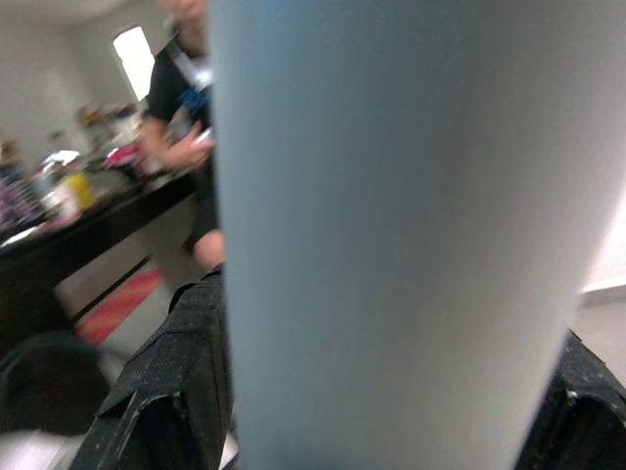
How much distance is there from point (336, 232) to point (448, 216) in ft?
0.038

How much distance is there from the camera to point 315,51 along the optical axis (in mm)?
35

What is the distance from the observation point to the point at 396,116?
37 millimetres

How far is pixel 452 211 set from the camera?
4.0cm

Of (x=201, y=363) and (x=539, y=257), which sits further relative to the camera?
(x=201, y=363)

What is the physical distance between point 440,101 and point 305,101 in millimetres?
13

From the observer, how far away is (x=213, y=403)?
70 mm

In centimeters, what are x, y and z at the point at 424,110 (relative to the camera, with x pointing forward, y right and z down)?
(3.7, 1.1, -1.1)

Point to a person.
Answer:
(180, 98)

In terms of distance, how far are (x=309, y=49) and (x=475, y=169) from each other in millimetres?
19

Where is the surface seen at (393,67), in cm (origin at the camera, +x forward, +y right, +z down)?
(3.5, 0.7, -1.5)

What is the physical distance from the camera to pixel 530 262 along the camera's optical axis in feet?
0.145

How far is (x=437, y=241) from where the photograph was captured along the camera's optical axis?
1.61 inches

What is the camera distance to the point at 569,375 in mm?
61

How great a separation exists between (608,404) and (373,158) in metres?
0.053

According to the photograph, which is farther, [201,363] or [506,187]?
[201,363]

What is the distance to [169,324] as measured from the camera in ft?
0.237
